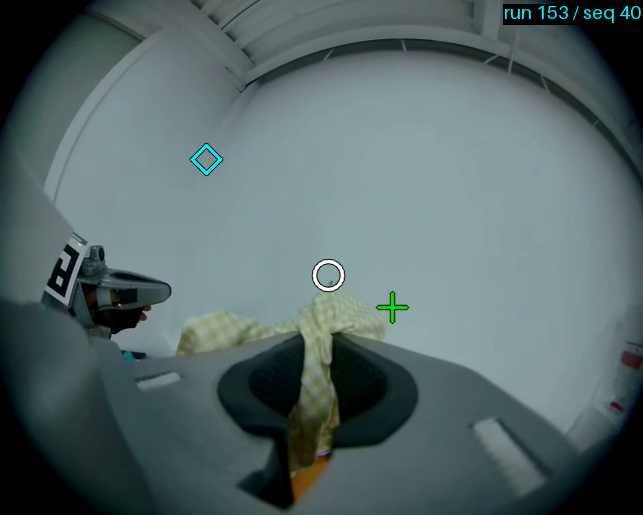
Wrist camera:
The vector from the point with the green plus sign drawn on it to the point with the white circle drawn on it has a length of 20.3 cm.
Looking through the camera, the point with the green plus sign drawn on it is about 37.5 cm away.
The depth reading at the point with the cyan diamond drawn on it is 91.1 cm.
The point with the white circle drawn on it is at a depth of 45.5 cm.
